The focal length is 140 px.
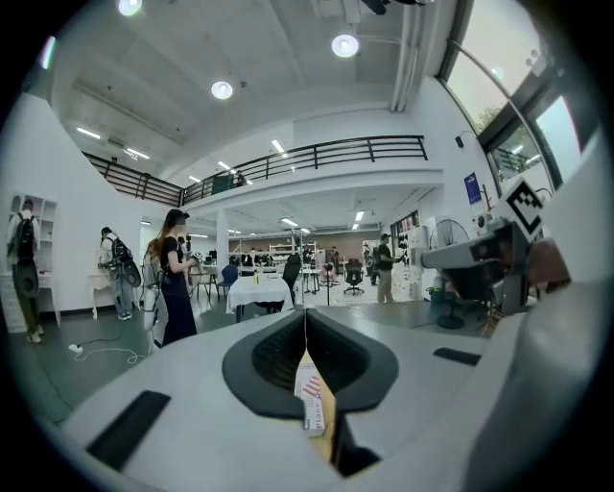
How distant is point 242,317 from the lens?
7.264ft

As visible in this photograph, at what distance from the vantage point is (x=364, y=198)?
13.088 feet

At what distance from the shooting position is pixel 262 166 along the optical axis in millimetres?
3530

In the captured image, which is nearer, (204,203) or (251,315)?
(251,315)

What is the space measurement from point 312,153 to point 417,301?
411.4 centimetres

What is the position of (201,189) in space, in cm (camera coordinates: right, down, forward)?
(-331.7, -166.5, 396.6)

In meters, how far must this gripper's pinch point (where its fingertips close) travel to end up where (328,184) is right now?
2.982

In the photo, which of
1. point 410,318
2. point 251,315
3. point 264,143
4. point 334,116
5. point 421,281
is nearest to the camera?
point 410,318

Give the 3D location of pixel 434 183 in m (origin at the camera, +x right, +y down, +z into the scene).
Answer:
(2.672, -1.196, 2.257)

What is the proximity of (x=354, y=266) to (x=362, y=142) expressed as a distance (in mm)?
3398

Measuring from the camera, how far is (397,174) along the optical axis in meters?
2.456

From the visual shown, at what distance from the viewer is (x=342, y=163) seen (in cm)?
299.2

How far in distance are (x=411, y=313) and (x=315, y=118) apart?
16.733 ft

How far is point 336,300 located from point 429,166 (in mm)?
3807

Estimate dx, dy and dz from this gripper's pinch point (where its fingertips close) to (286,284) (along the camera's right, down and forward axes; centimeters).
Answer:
(-22.2, 47.0, 156.3)

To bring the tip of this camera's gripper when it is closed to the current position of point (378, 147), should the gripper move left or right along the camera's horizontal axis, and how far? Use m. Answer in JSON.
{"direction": "right", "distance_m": 1.727}

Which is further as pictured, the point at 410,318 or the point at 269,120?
the point at 269,120

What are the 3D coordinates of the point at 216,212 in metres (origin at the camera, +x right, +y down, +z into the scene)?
(-2.528, -0.813, 3.741)

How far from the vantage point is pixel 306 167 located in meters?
3.182

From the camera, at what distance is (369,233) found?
17.126ft

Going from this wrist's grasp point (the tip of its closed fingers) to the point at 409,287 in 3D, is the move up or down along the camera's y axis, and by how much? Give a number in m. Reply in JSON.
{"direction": "down", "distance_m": 1.166}

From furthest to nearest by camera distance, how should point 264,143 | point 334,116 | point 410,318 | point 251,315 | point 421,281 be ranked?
point 264,143 → point 334,116 → point 421,281 → point 251,315 → point 410,318

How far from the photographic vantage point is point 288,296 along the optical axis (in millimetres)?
1445

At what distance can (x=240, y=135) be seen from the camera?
12.399 feet

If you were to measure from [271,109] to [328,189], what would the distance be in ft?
9.871

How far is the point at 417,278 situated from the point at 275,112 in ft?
18.744
